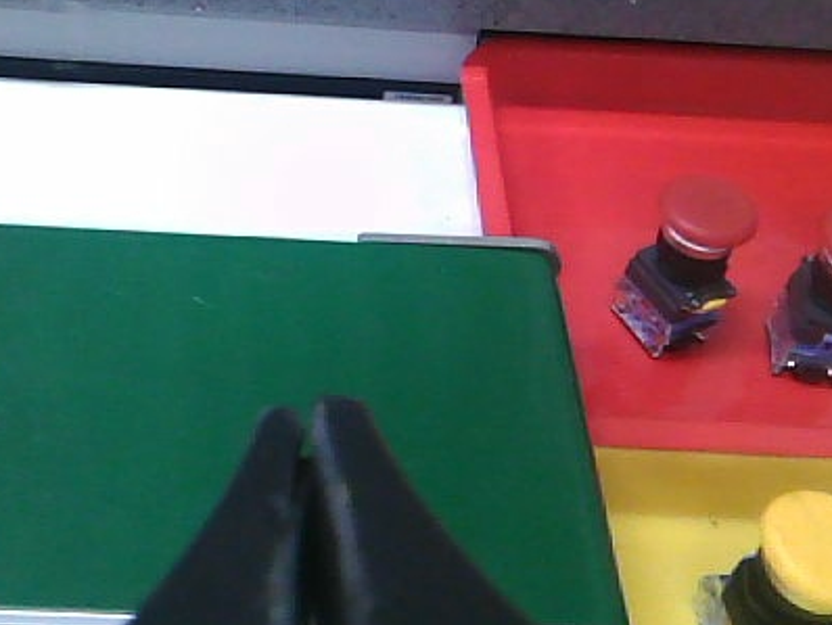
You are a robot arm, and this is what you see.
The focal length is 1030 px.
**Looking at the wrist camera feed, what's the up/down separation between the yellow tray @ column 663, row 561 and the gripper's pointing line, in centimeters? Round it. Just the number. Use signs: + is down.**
+19

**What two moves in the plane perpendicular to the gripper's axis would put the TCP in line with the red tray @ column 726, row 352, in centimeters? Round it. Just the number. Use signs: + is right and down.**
[+18, +15]

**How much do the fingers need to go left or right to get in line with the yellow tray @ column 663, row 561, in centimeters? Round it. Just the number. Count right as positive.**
+13

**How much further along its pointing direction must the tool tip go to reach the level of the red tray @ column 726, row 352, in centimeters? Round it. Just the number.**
31

